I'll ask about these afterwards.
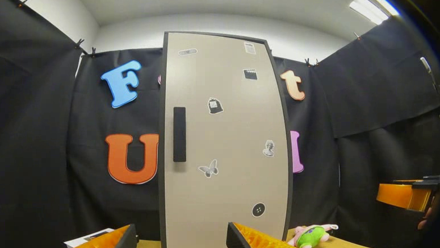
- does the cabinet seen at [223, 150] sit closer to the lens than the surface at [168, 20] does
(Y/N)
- Y
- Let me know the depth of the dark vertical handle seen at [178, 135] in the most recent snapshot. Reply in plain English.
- It's 0.443 m away.
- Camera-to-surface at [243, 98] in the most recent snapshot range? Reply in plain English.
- It's roughly 0.537 m from the lens.
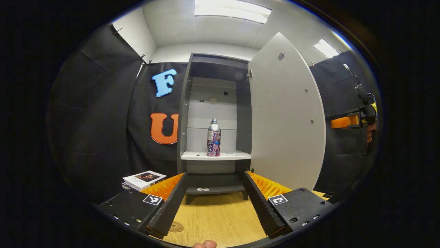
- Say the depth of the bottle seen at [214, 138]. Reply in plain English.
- Approximately 0.494 m.
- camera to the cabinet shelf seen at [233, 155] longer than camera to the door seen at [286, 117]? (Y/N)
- Y
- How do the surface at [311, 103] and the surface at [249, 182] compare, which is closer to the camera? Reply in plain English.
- The nearer one is the surface at [249, 182].
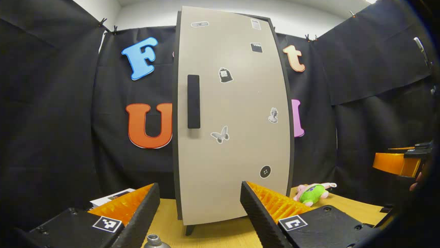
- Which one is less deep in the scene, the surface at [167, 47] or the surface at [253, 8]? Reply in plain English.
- That's the surface at [167, 47].
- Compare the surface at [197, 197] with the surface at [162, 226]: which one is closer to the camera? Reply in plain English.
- The surface at [197, 197] is in front.
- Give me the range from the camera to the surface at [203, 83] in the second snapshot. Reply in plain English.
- Somewhere near 0.771 m.
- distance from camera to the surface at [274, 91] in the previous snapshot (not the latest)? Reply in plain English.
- Depth: 0.368 m.
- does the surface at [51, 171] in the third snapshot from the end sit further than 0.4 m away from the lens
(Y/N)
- Y
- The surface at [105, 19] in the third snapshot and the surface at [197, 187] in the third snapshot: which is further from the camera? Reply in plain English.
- The surface at [105, 19] in the third snapshot is farther.
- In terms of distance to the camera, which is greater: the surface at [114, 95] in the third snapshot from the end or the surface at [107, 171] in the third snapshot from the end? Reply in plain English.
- The surface at [114, 95] in the third snapshot from the end, it's more distant.
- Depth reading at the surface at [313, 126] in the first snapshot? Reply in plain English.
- Estimated at 1.093 m.
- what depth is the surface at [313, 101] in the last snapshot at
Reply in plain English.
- It's about 1.025 m away.
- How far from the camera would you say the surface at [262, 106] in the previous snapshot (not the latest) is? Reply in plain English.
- It's 0.451 m away.
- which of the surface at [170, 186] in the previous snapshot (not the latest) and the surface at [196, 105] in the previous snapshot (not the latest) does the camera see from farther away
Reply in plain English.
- Farther: the surface at [196, 105] in the previous snapshot (not the latest)
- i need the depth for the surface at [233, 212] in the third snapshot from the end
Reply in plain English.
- It's about 0.429 m away.
